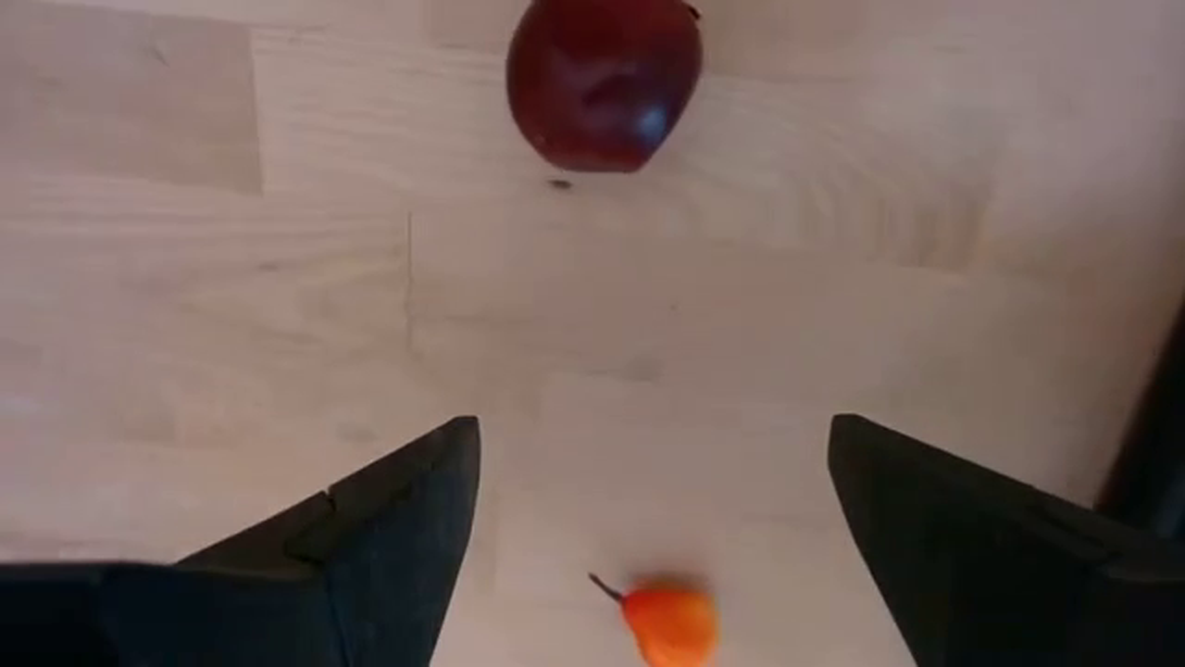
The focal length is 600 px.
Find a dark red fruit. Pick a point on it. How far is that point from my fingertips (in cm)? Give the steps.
Where the fingertips would meet: at (653, 439), depth ≈ 10.9 cm
Dark red fruit: at (606, 82), depth ≈ 13.7 cm
Forward = object depth − fingertip depth = 13.7 − 10.9 = 2.8 cm
Right of the fingertips ≈ -0.8 cm
Down from the fingertips ≈ -7.7 cm
Total distance = √(forward² + right² + down²) = √(2.8² + (-0.8)² + (-7.7)²) = 8.2 cm
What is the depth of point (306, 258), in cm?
19.7
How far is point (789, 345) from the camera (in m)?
0.19
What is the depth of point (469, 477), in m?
0.10
